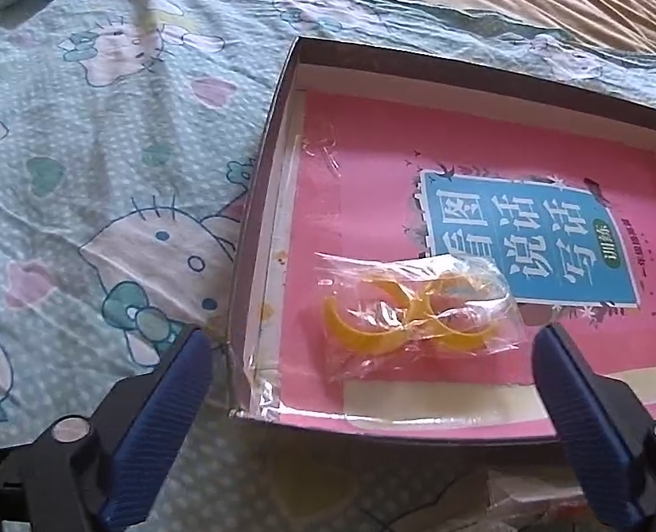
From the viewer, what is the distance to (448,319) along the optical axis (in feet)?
0.636

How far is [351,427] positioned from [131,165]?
169mm

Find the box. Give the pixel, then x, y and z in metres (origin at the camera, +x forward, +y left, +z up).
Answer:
[242, 258], at (0.178, 0.031, 0.002)

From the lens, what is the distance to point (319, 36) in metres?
0.337

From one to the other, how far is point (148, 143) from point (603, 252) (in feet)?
0.855

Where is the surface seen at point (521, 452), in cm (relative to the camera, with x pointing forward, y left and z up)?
(15.0, -6.4, -6.6)

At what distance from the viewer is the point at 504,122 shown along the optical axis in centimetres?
30.6

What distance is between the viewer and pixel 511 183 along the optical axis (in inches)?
10.56

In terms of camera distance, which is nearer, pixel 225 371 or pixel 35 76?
pixel 225 371

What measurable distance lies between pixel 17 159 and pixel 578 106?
1.193ft

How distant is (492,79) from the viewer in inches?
11.28

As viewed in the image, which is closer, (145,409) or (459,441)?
(145,409)

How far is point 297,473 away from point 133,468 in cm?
10.5

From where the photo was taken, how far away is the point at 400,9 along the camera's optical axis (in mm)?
386

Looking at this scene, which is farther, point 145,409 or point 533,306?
point 533,306

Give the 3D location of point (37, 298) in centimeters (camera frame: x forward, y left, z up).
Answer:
(19.2, 13.0, -1.8)

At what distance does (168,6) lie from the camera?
13.21 inches

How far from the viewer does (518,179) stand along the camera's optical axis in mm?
271
